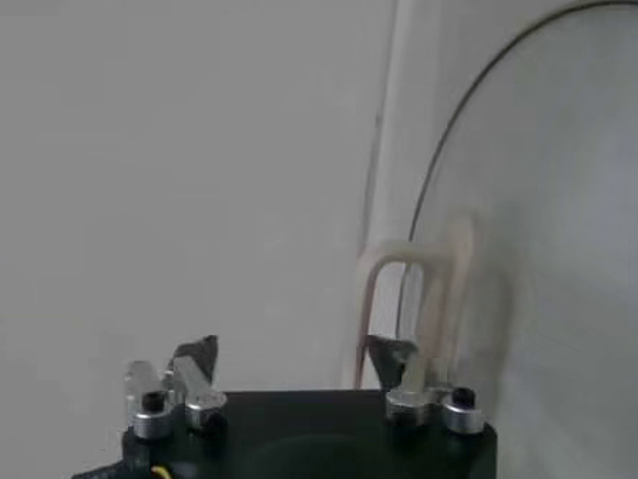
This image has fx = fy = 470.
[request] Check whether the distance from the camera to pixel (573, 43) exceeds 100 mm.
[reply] yep
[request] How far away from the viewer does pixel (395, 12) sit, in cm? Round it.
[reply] Depth: 50 cm.
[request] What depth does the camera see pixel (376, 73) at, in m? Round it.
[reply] Estimated at 0.52 m.
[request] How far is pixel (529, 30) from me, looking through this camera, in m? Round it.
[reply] About 0.22 m from the camera.
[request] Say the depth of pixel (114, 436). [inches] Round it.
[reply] It's 22 in away.
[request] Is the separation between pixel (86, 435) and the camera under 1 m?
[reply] yep
